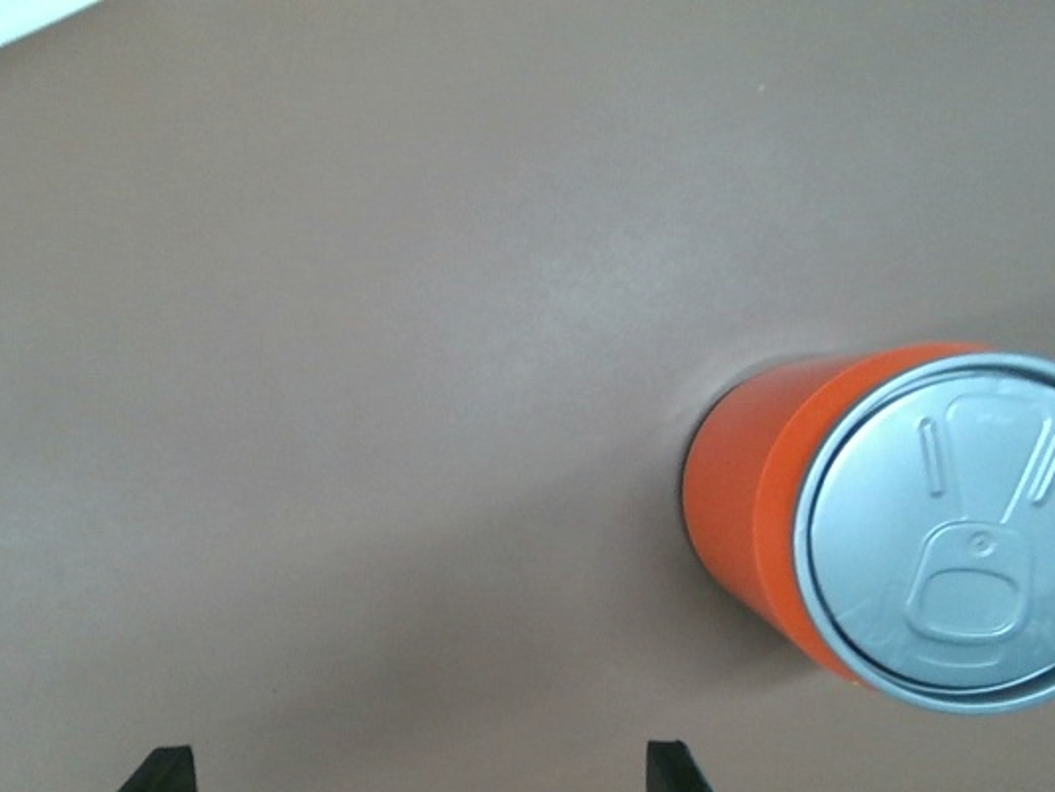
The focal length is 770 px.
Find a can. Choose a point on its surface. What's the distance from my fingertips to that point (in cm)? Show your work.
Where the fingertips would meet: pixel (422, 755), depth ≈ 16.4 cm
Can: pixel (895, 504), depth ≈ 35.6 cm
Forward = object depth − fingertip depth = 35.6 − 16.4 = 19.2 cm
Right of the fingertips ≈ 20.9 cm
Down from the fingertips ≈ -4.7 cm
Distance = √(forward² + right² + down²) = √(19.2² + 20.9² + (-4.7)²) = 28.8 cm
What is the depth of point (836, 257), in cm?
52.1
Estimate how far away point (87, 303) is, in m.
0.559
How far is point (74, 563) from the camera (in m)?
0.581
